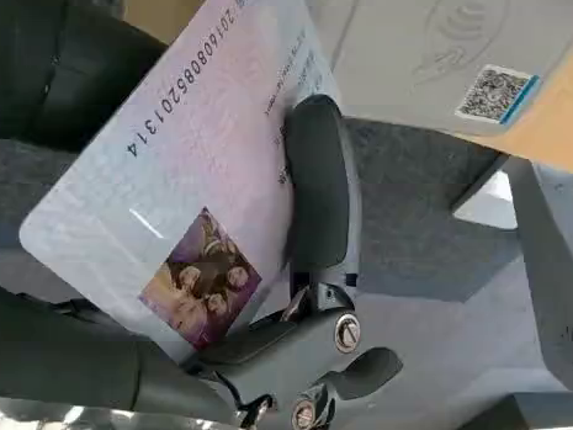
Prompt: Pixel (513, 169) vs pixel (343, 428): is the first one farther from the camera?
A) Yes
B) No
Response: B

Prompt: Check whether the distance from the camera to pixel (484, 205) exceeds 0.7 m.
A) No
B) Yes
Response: B

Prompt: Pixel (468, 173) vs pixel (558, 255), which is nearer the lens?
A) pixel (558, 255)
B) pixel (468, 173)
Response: A

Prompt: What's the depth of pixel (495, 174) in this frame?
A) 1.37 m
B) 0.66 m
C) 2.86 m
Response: A

